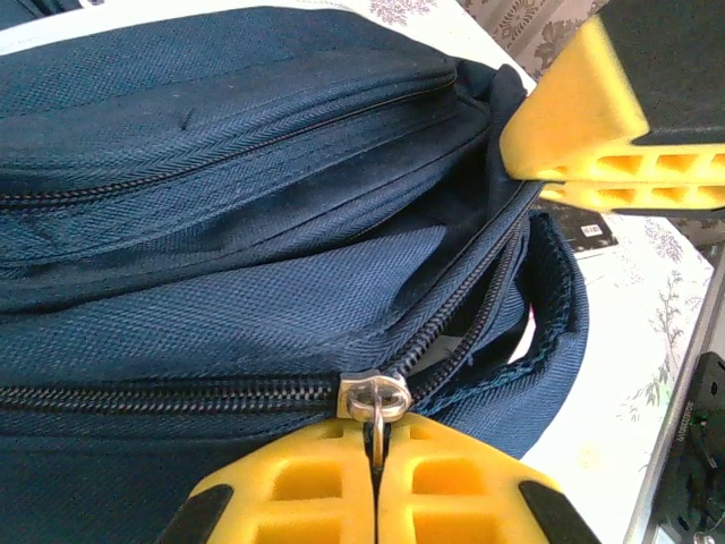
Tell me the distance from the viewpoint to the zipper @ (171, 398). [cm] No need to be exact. roughly 8 cm
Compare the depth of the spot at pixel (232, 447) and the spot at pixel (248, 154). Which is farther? the spot at pixel (248, 154)
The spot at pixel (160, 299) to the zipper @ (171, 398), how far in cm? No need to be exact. roughly 2 cm
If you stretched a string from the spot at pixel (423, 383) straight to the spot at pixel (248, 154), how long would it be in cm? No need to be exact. roughly 6 cm
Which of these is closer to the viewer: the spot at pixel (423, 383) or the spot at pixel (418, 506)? the spot at pixel (418, 506)
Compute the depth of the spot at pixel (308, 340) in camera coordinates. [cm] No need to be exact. roughly 8 cm
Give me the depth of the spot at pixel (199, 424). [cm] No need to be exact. roughly 8 cm
